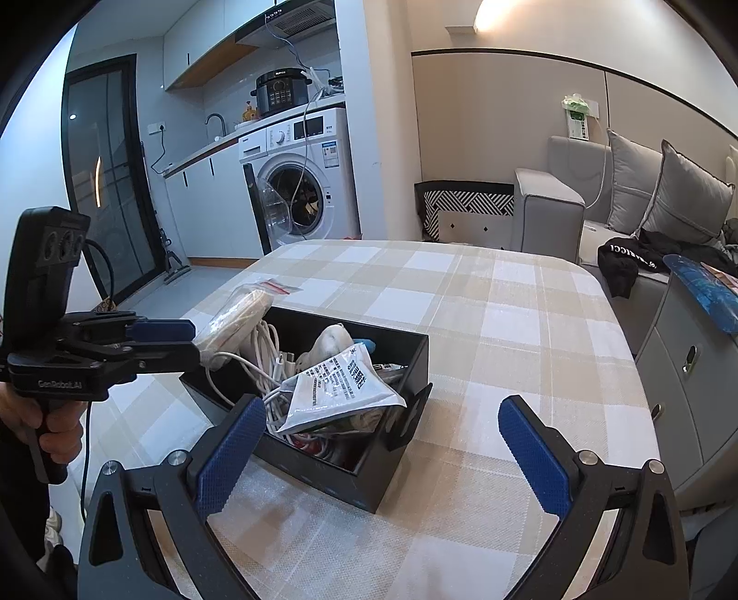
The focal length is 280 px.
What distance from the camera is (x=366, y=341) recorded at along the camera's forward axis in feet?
0.763

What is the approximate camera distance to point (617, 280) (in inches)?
23.34

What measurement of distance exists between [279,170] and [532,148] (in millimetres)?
1237

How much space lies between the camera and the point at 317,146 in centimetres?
96.8

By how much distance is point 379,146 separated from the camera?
0.940 m

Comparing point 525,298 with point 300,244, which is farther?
point 300,244

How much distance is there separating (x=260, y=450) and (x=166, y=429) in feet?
0.511

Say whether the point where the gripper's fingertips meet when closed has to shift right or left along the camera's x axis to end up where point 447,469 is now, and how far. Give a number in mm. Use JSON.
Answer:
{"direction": "right", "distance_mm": 48}

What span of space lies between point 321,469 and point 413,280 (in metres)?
0.342

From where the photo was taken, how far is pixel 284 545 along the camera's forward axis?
0.472 ft

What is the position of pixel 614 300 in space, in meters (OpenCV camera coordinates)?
(0.716, -0.059, 0.658)

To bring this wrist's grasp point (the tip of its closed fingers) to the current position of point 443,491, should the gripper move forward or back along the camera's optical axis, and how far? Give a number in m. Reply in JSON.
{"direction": "forward", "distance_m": 0.047}

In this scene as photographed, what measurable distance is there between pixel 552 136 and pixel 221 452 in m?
1.592

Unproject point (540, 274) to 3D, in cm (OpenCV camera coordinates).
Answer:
(26.8, -7.6, 42.4)

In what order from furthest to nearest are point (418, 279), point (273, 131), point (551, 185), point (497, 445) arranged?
point (273, 131) → point (551, 185) → point (418, 279) → point (497, 445)

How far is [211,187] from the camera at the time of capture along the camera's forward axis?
1440mm

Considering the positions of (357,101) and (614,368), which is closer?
(614,368)

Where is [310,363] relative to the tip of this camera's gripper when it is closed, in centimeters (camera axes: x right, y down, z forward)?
(-5.9, -0.1, 8.8)

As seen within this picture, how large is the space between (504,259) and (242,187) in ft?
4.892

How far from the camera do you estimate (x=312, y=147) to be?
977mm

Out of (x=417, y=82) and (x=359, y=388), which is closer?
(x=359, y=388)

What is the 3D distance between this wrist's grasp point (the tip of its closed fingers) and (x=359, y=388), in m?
0.026

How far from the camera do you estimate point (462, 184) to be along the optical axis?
1357 millimetres

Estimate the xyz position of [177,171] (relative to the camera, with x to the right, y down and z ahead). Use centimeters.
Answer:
(-153.0, -109.7, 147.4)

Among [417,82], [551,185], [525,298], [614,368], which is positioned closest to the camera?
[614,368]

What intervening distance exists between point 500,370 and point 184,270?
2468 millimetres

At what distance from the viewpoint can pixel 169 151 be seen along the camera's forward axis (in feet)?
4.887
